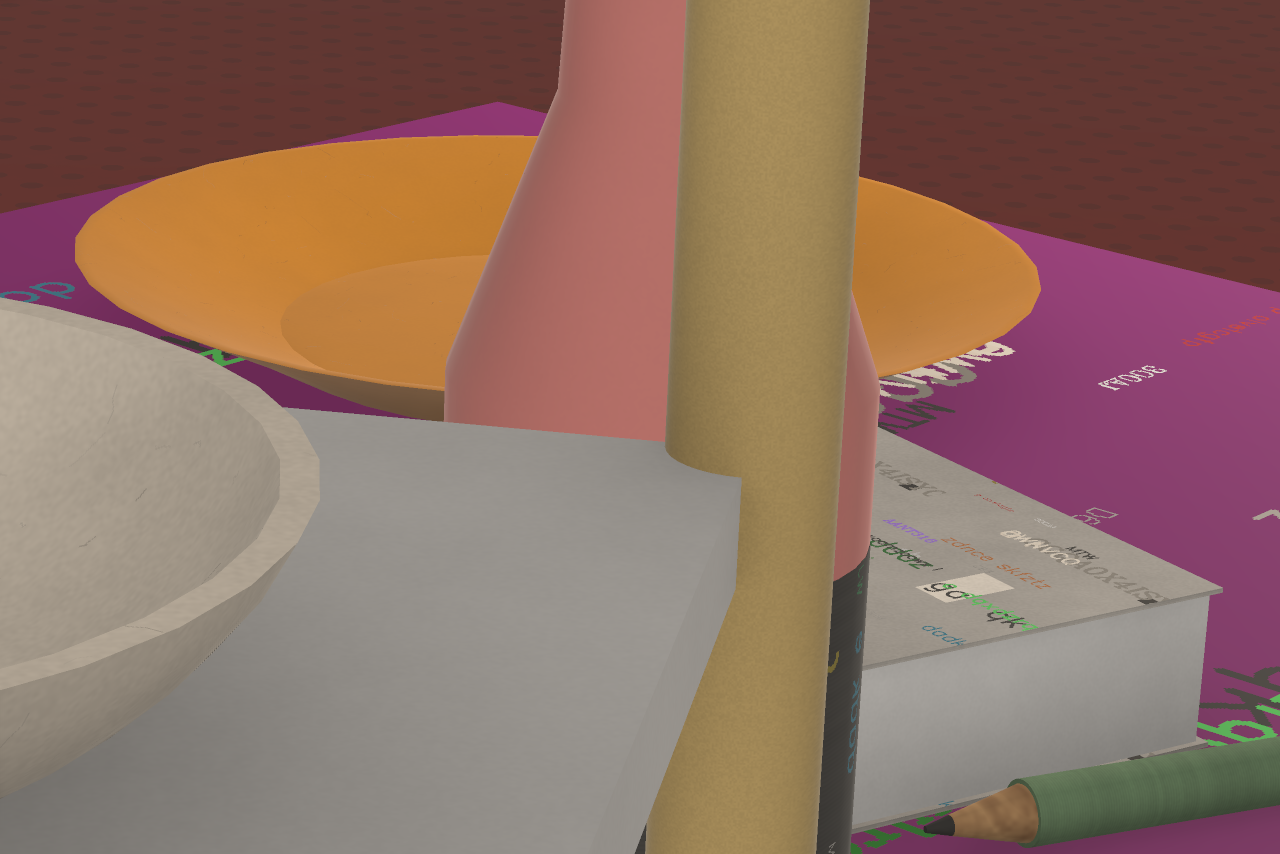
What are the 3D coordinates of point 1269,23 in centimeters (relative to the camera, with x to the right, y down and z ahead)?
(78.5, -50.3, 481.0)

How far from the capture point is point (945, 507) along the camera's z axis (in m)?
0.801

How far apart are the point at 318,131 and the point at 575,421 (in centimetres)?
359.3

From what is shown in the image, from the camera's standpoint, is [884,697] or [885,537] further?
[885,537]

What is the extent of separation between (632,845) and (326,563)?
1.81 inches

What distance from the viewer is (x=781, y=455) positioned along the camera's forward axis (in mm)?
367

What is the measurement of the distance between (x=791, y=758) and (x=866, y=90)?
401.3cm

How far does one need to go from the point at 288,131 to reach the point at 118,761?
3797 millimetres

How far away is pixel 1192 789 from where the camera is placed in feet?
2.392

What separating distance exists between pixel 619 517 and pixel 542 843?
0.073 m

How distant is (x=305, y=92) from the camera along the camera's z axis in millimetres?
4235

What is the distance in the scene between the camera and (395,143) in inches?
43.78

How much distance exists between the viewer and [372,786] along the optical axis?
0.295 meters

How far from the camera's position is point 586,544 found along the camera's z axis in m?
0.348

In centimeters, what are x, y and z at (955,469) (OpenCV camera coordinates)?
(6.7, 0.9, 82.4)

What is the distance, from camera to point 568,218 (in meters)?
0.509

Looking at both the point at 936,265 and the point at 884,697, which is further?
the point at 936,265

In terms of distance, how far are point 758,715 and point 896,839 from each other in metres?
0.353

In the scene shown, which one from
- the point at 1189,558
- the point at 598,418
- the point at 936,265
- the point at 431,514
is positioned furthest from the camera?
the point at 936,265

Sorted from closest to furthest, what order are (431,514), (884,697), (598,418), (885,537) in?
(431,514) → (598,418) → (884,697) → (885,537)

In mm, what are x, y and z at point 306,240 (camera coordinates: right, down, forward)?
(-92, -51, 1064)

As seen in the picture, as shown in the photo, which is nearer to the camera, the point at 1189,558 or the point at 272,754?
the point at 272,754

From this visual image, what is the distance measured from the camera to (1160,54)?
15.128 ft
